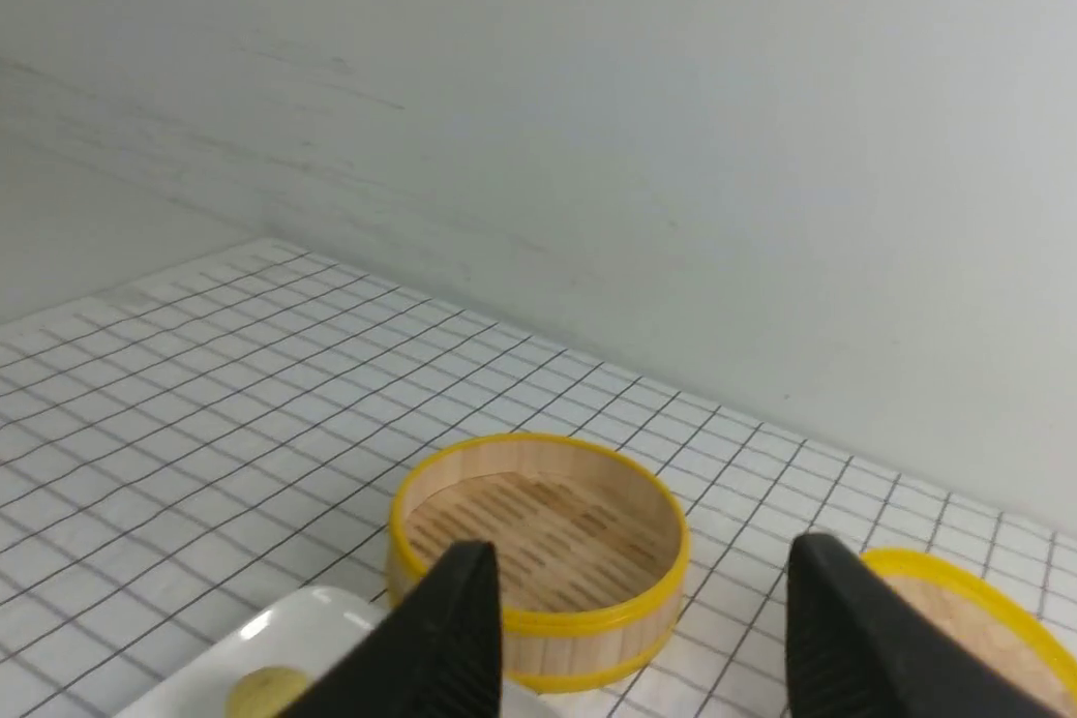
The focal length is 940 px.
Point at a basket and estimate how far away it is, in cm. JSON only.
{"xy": [578, 517], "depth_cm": 76.0}
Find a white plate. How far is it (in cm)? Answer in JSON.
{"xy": [307, 631], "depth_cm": 64.4}
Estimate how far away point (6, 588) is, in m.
0.66
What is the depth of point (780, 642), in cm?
70.3
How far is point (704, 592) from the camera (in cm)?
74.5
